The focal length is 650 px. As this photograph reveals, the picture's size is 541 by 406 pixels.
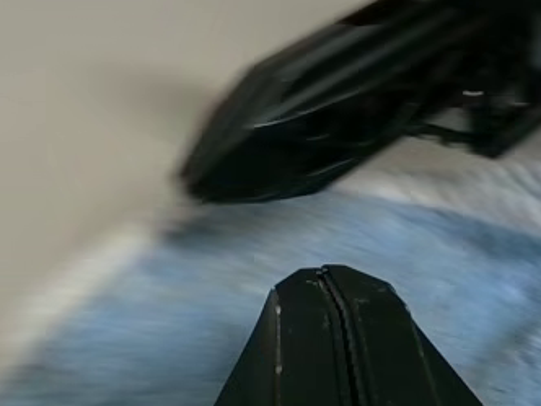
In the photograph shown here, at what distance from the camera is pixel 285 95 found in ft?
0.443

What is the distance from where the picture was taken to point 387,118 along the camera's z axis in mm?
146

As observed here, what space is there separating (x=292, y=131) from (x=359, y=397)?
0.078 meters

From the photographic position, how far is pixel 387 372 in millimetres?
68

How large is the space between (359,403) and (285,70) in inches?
3.44

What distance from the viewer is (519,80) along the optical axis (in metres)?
0.157

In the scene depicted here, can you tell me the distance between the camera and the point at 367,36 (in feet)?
0.469

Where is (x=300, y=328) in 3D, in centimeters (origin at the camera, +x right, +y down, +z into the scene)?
(0.3, 1.5, 7.4)

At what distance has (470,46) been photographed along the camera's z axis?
0.149m

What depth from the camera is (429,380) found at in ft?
0.220

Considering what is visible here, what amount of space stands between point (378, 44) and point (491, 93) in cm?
3.5

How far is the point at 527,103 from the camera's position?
16.0 centimetres

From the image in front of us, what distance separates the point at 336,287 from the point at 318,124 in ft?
0.195

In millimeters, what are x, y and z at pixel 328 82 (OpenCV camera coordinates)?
(12, -25, 135)

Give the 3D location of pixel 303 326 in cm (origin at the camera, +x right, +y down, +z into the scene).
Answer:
(0.4, 1.5, 7.5)

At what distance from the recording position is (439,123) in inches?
6.23
